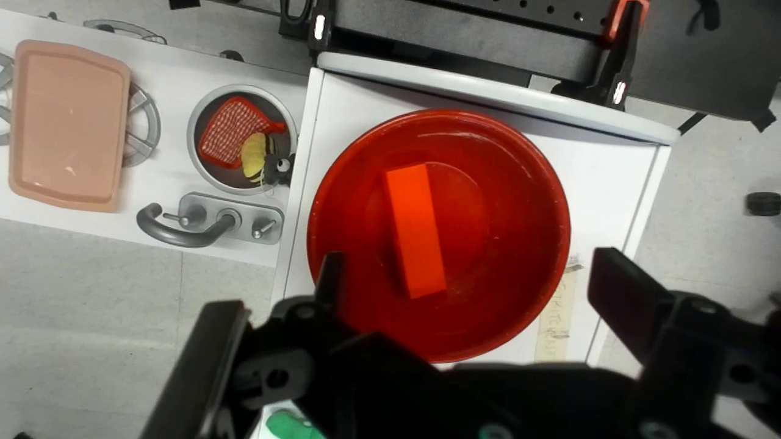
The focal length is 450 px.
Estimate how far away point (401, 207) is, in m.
0.298
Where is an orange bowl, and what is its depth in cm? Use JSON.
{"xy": [482, 219], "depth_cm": 31.8}
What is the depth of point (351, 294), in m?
0.295
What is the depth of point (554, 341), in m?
0.344
